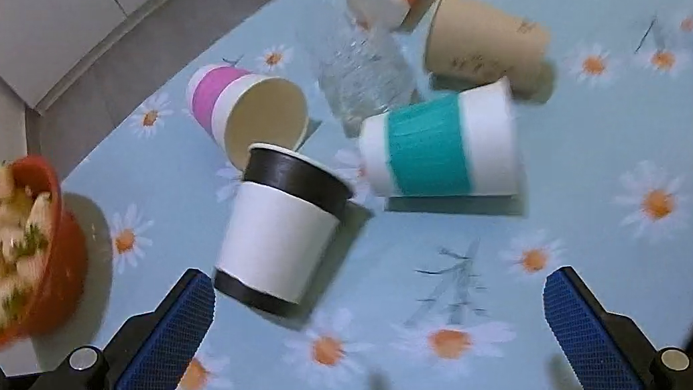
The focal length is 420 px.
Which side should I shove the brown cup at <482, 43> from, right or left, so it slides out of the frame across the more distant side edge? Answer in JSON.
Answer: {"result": "right"}
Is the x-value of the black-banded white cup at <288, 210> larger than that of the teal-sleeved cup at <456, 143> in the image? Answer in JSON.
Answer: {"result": "no"}
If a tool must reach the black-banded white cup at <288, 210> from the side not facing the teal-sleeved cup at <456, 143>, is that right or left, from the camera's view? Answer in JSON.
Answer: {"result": "left"}
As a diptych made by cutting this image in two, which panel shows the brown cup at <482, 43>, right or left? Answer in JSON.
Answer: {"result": "right"}
